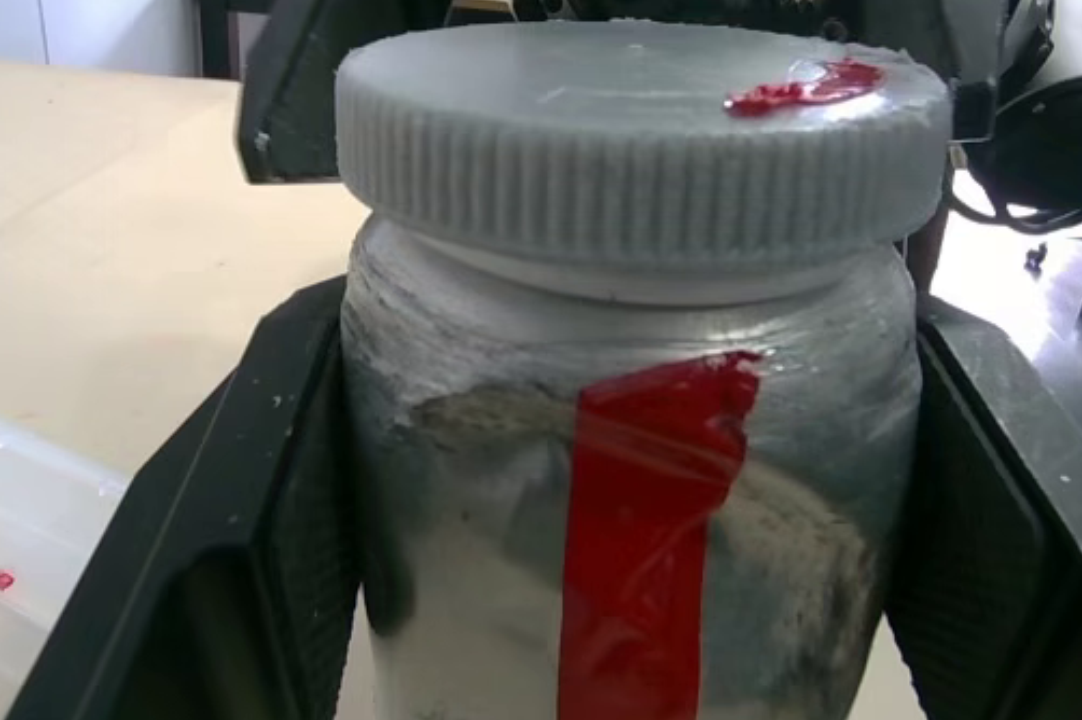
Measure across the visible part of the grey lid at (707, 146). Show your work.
Real size ≈ 4.8 cm
Edge pixels: (337, 133), (944, 155)
Size in the image = √((944 − 337)² + (155 − 133)²) = 607 px
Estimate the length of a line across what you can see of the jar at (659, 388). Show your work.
Real size ≈ 4.8 cm
Edge pixels: (348, 388), (919, 388)
Size in the image = 919 − 348 = 571 px
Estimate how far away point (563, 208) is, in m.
0.058
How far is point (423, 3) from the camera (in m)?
0.148
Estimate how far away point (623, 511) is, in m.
0.063
